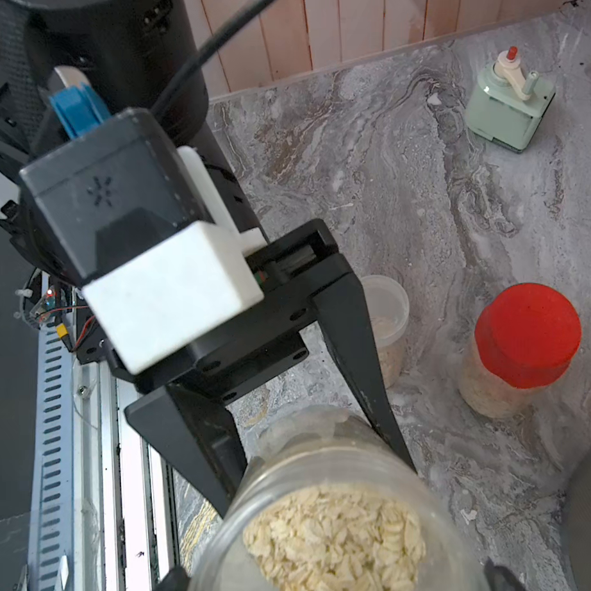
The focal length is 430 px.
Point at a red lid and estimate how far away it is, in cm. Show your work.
Pixel: (527, 332)
Opposite edges: (500, 377), (557, 291)
Size in the image = √((557 - 500)² + (377 - 291)²) = 103 px
Physical size ≈ 7.1 cm
Distance from the camera = focal length · physical size / size in the image = 430 · 7.1 / 103 = 29.6 cm
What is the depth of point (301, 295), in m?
0.162
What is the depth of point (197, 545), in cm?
39.3
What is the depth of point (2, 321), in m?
0.499
